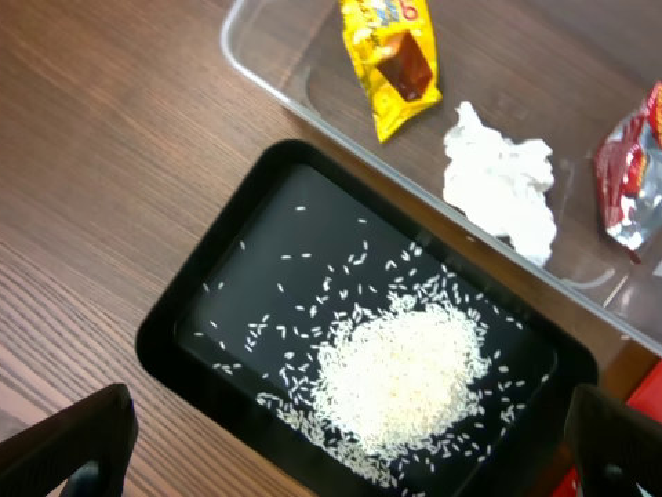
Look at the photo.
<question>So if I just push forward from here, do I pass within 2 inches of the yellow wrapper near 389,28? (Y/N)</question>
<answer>N</answer>
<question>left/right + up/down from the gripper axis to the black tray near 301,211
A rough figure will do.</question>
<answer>To line the gripper up with the black tray near 301,211 in its own frame, it should move 4 centimetres to the left and 5 centimetres down.</answer>
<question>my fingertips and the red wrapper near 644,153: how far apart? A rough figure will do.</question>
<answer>About 27 centimetres from the red wrapper near 644,153.</answer>
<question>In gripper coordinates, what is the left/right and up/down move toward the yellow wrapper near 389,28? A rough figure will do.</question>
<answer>Shift 2 centimetres to the right and 7 centimetres up.</answer>
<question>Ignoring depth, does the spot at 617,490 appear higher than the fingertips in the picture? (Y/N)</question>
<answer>N.</answer>
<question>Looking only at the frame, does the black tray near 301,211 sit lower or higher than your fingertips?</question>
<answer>In the frame, the black tray near 301,211 appears higher than the fingertips.</answer>
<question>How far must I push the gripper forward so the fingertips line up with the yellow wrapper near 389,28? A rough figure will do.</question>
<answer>23 centimetres or so.</answer>
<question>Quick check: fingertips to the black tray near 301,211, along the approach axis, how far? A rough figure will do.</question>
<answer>24 centimetres ahead.</answer>
